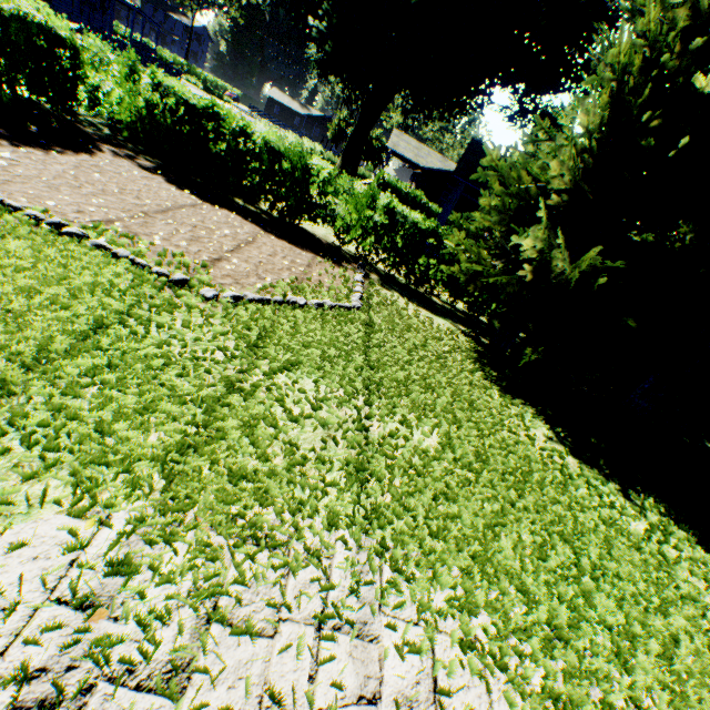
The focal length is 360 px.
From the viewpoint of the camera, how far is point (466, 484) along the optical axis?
3.83 meters

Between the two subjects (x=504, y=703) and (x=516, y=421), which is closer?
(x=504, y=703)

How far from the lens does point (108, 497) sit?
211cm

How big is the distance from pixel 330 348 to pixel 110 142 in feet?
26.7

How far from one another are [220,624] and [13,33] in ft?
32.6

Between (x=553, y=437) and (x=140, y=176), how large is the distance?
367 inches

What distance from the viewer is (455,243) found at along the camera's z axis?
737cm

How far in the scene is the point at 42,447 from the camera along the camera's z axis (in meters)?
2.18

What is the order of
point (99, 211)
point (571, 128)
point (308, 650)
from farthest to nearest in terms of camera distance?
point (571, 128)
point (99, 211)
point (308, 650)

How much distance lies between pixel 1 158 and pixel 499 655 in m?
8.33

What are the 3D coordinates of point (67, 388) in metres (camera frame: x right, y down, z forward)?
(-2.10, 0.25, 2.59)

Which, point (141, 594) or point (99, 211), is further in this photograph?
point (99, 211)

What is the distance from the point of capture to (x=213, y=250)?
235 inches

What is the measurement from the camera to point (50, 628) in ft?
5.20

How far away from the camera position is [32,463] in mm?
2117

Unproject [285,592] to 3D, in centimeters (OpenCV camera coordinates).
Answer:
(-41, 142, 212)

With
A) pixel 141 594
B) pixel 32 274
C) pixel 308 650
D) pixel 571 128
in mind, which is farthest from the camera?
pixel 571 128

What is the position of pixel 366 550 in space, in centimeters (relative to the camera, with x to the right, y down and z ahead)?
(9, 146, 265)

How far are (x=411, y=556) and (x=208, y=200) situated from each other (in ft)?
27.5

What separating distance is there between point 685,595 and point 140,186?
33.6 feet

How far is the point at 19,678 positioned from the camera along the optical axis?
57.1 inches

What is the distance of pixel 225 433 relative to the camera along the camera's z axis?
114 inches

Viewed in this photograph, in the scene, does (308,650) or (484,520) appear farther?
(484,520)
